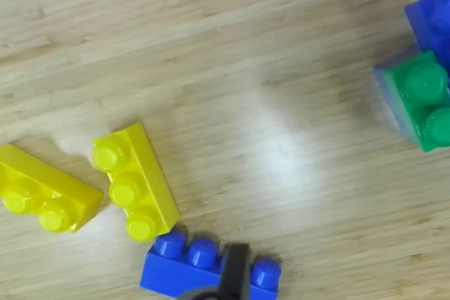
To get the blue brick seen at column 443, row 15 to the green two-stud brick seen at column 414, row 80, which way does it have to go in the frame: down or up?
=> down
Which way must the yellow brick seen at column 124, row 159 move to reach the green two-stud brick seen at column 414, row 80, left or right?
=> right
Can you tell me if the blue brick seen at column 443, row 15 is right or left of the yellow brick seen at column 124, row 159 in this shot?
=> right
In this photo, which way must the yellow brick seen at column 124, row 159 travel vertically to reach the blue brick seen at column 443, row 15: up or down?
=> up
